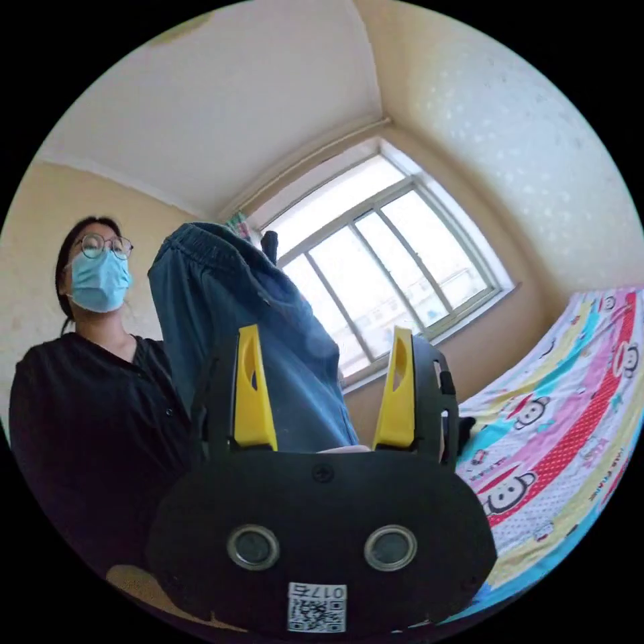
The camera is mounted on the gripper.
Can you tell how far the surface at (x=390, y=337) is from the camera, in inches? 68.6 inches
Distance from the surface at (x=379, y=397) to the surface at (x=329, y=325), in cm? 86.1 centimeters
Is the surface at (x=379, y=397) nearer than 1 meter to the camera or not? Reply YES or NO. NO
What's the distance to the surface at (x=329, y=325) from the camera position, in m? 1.937 meters
